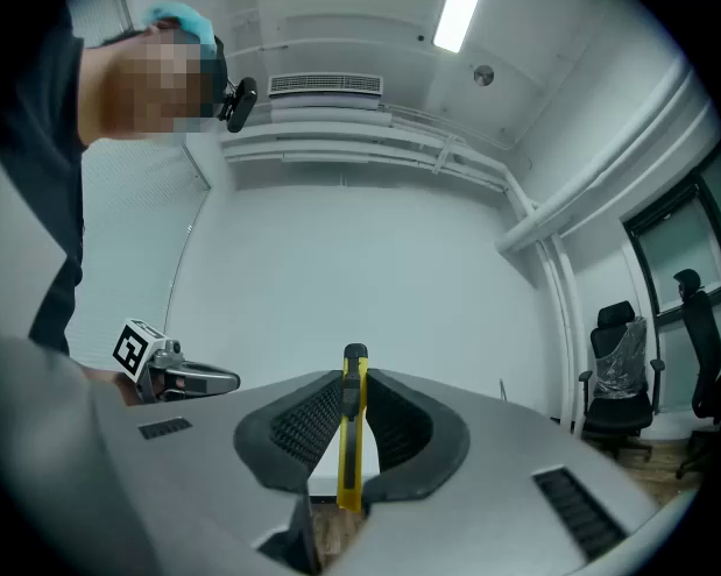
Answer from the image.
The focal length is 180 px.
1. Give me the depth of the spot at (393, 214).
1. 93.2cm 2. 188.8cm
1. 93.2cm
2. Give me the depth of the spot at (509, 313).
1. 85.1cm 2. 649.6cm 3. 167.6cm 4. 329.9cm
1. 85.1cm
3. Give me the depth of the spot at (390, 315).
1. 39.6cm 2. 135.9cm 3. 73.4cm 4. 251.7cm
3. 73.4cm
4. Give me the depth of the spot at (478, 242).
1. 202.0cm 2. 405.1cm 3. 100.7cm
3. 100.7cm
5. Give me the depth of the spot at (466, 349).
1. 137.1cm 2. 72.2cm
2. 72.2cm
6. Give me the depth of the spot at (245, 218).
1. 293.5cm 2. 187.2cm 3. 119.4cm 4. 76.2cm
4. 76.2cm
